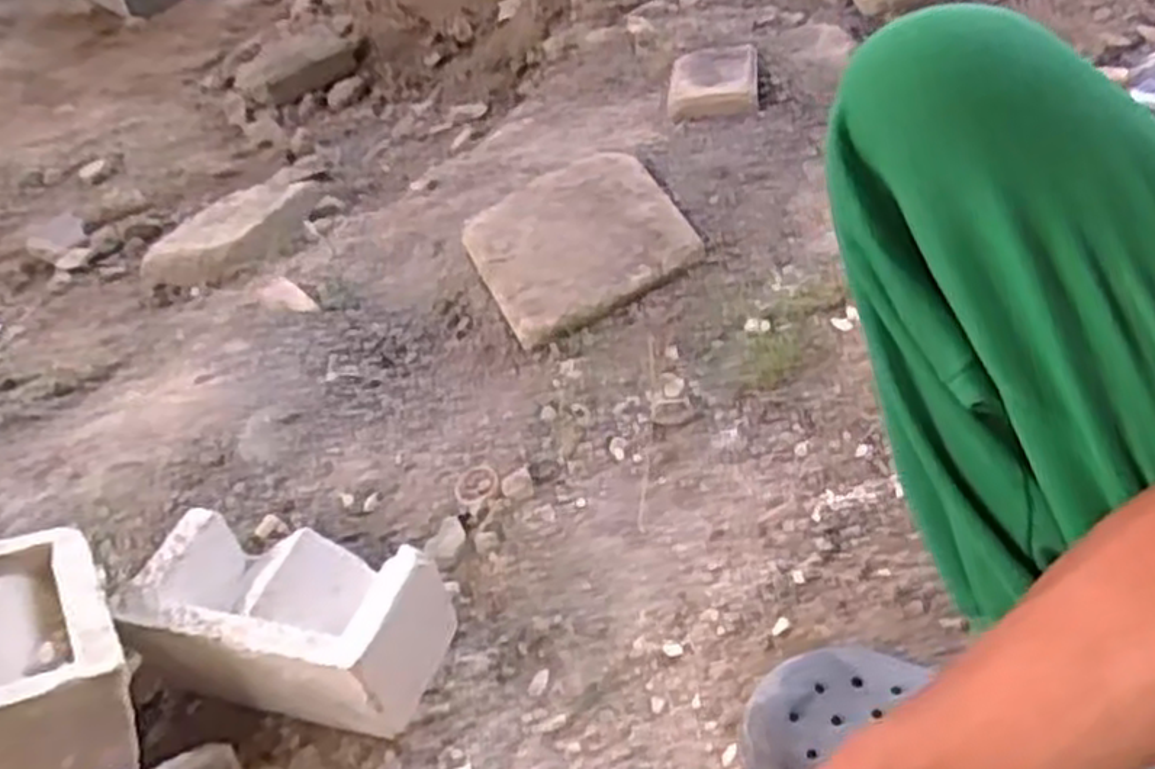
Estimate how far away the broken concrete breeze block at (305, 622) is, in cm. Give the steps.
Edge pixels: (125, 587), (444, 660)
Physical size ≈ 24.2 cm
Size in the image = √((444 − 125)² + (660 − 587)²) = 327 px
Focal length ≈ 1020 px
Depth = focal length × physical size / size in the image = 1020 × 24.2 / 327 = 75.5 cm
